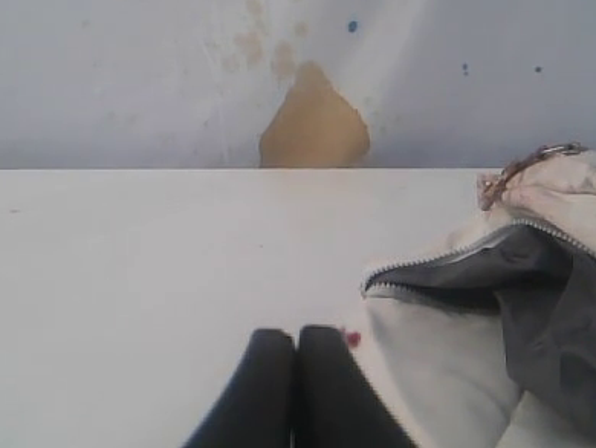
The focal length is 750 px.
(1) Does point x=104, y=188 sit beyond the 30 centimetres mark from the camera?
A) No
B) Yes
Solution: B
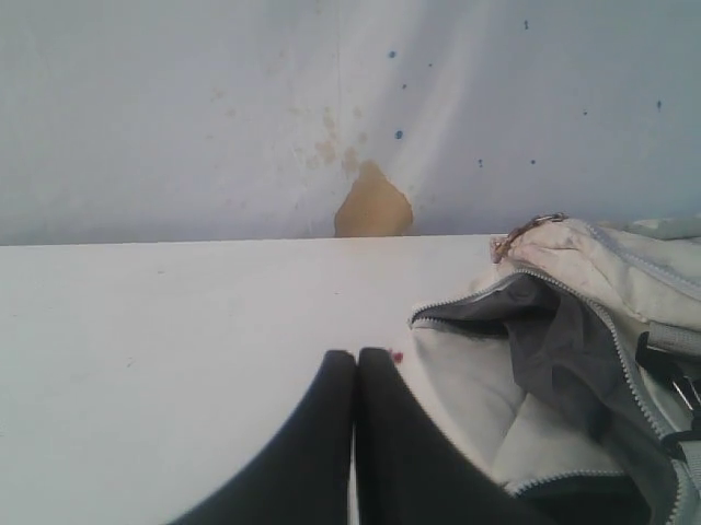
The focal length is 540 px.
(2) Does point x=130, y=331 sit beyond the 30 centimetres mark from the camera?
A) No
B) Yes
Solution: B
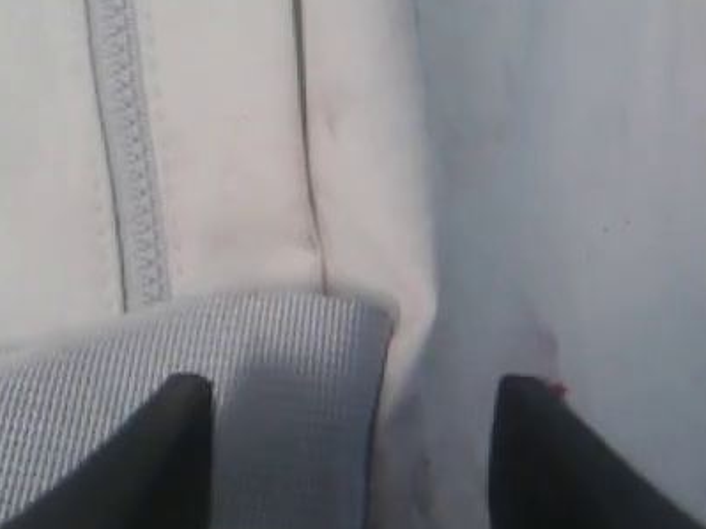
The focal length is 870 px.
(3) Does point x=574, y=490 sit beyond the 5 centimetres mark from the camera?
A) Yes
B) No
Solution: A
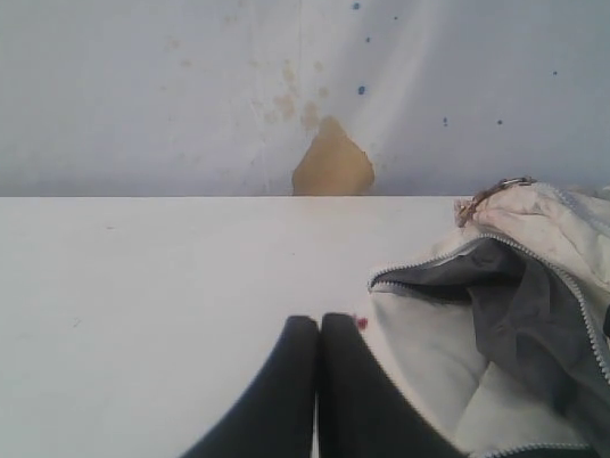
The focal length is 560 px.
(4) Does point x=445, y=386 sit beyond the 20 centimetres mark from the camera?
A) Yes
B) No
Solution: A
